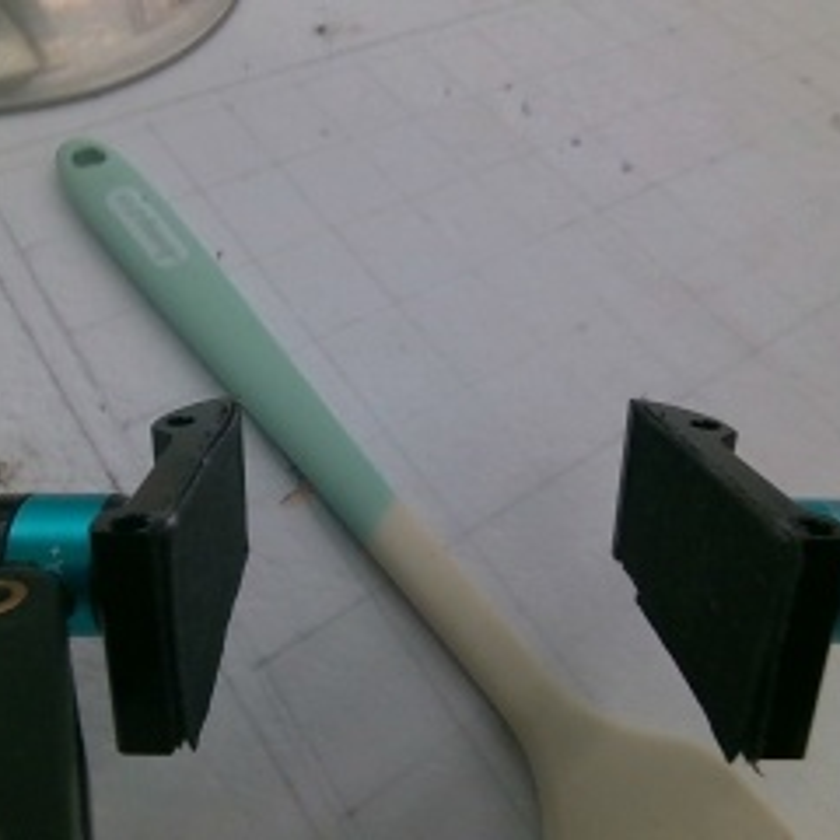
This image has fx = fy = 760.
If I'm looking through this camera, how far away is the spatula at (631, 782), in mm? 110
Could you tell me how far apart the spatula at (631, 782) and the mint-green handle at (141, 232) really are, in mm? 130
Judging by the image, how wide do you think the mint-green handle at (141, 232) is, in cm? 1.3
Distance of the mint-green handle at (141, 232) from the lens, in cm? 15.3
